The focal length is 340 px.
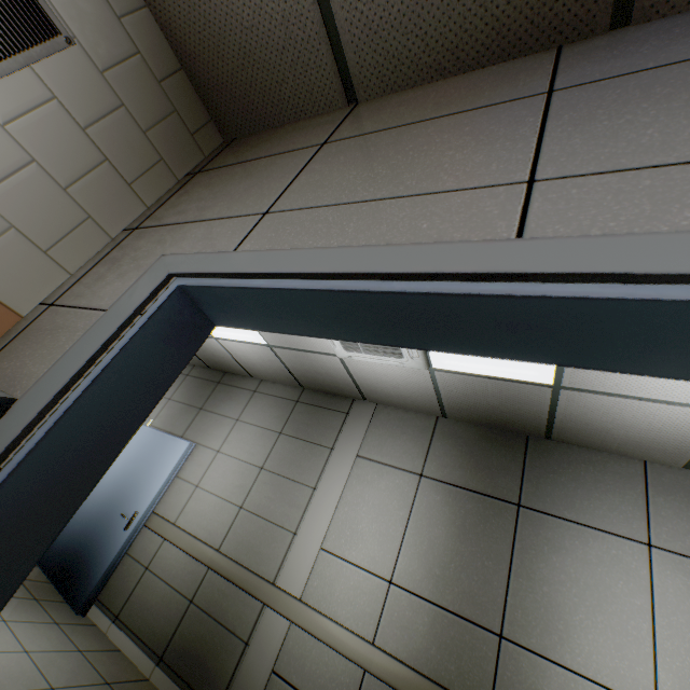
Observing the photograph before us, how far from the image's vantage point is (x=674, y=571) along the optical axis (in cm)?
255

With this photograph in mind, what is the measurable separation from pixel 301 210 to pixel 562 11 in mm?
1098

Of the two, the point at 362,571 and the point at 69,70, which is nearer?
the point at 69,70

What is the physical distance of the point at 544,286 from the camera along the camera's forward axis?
1.95 feet

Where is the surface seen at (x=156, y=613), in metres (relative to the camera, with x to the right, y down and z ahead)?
(-1.99, 2.85, 3.66)

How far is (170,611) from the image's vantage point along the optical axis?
3.62 meters

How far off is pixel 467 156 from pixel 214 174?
1.30 m

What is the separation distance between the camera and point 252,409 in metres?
5.01

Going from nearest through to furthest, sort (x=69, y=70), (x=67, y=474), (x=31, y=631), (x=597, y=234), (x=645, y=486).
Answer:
(x=597, y=234)
(x=67, y=474)
(x=69, y=70)
(x=645, y=486)
(x=31, y=631)

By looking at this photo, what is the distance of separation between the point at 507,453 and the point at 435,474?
2.46 feet

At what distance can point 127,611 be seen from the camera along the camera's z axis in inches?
149

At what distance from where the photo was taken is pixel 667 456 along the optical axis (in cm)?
284

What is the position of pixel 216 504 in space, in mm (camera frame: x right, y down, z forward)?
(-1583, 1954, 4238)

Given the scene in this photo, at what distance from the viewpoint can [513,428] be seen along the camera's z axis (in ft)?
11.4

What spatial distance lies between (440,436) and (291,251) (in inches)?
132

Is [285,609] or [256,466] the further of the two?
[256,466]

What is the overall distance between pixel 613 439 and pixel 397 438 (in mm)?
1997

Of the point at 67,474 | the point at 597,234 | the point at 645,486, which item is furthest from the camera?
the point at 645,486

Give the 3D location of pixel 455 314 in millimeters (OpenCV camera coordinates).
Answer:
(226, -63, 704)

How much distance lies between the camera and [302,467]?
4.14 metres

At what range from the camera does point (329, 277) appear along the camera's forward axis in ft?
2.68

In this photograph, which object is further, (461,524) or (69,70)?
(461,524)

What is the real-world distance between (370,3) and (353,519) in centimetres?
384
